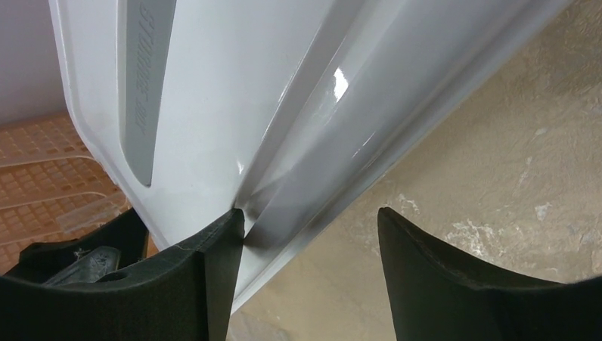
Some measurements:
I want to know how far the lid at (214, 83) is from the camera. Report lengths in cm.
12.5
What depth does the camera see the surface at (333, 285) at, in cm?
37.6
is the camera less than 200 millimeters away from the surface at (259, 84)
yep
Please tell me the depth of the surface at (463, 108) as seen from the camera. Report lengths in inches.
8.3
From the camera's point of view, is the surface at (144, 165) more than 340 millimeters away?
nope
